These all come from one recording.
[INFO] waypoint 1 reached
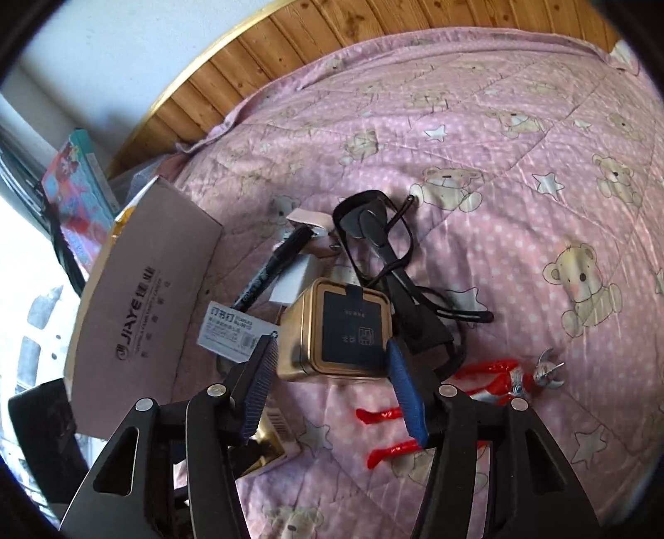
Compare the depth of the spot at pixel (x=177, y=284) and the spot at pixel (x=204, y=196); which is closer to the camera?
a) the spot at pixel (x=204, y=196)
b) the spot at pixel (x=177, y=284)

b

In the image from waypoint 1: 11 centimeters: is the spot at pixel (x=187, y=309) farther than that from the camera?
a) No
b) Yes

b

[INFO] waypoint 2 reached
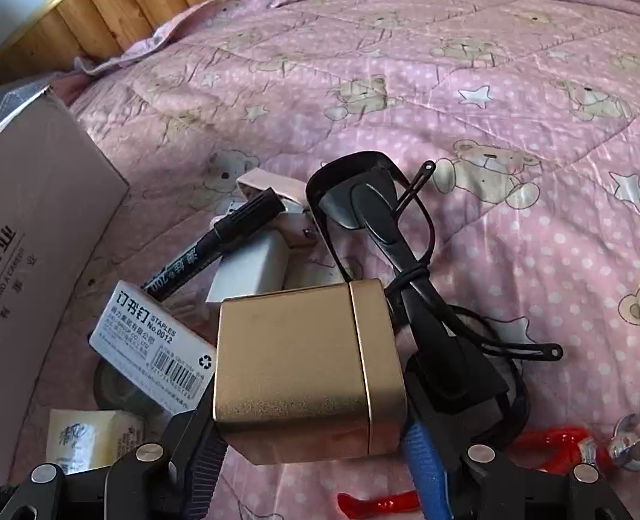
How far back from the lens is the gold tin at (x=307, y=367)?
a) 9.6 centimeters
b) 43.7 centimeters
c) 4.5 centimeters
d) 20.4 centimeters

a

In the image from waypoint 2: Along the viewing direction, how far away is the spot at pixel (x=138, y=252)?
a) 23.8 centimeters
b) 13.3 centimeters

a

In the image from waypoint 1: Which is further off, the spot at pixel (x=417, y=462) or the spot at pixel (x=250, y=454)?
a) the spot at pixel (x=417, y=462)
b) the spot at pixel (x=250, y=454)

b

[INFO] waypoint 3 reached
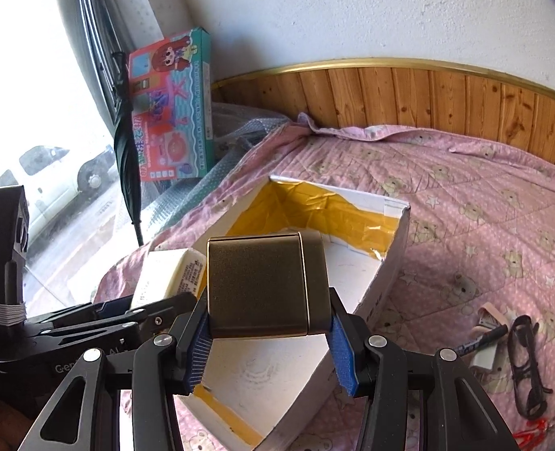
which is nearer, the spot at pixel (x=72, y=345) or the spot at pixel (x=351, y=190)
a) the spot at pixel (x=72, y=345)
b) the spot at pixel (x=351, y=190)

a

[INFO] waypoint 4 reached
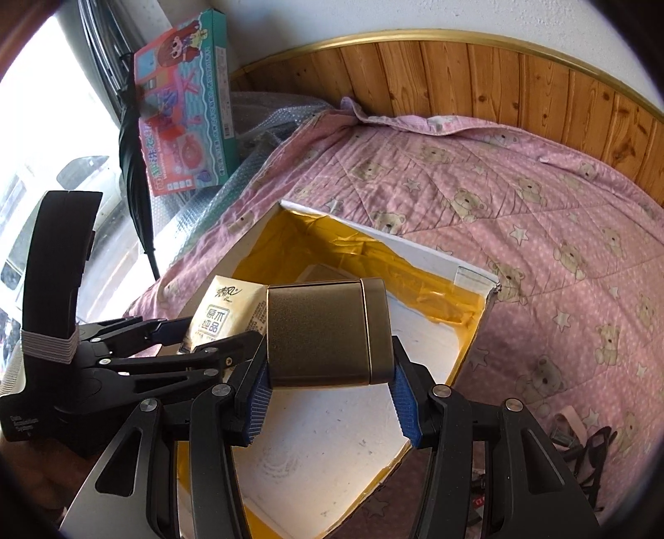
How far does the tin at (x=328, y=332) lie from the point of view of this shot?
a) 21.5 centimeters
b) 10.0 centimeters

b

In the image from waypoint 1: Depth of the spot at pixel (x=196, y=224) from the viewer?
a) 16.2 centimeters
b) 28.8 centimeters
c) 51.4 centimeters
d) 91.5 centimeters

b

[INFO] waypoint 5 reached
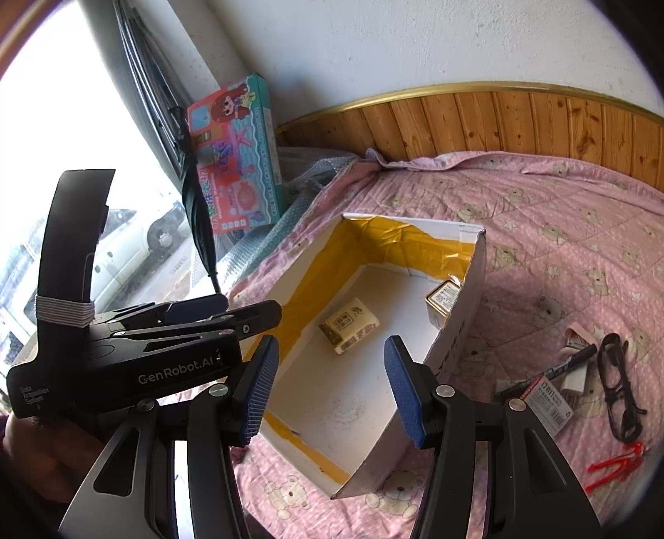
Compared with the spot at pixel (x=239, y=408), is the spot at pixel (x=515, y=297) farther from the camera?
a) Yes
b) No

a

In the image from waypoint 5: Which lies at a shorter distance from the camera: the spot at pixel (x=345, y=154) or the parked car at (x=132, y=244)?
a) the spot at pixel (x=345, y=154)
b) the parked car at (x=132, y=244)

a

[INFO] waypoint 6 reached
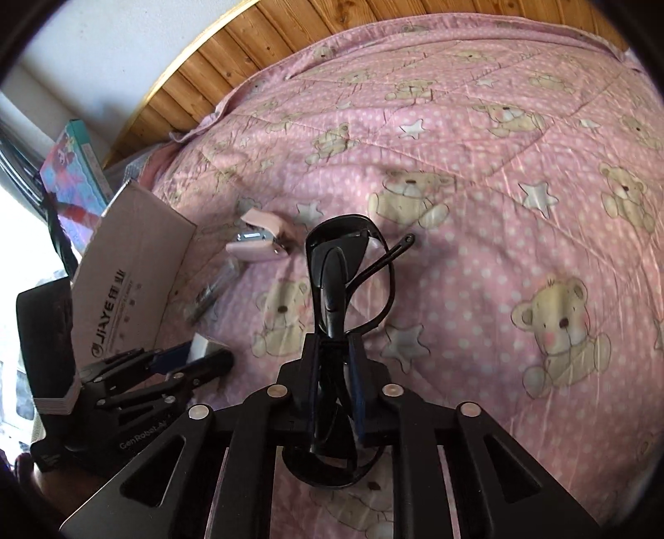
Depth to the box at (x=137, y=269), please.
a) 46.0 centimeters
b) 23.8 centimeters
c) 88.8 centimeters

b

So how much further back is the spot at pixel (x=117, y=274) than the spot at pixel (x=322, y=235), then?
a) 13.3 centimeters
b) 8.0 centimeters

b

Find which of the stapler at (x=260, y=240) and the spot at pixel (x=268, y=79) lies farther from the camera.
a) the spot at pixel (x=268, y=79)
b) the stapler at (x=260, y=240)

a

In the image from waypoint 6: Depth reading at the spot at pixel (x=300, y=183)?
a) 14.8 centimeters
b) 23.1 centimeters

b

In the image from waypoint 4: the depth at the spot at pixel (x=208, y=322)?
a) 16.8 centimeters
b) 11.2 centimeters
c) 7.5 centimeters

a

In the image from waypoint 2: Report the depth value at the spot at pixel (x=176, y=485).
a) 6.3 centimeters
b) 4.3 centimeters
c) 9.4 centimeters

a

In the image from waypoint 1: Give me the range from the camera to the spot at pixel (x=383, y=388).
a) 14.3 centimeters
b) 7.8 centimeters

a

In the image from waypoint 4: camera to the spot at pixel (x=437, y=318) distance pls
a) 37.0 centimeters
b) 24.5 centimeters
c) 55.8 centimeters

b

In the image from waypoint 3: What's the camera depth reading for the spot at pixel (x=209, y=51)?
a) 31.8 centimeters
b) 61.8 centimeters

b

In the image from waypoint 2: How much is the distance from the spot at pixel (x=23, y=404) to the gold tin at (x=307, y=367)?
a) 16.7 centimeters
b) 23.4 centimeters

b

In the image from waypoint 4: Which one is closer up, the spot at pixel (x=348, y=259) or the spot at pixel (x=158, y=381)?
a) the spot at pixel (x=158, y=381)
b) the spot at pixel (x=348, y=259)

a

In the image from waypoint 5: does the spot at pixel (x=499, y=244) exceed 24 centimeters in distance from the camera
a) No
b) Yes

b

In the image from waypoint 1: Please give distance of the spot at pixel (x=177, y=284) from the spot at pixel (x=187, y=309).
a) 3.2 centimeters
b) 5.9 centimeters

a

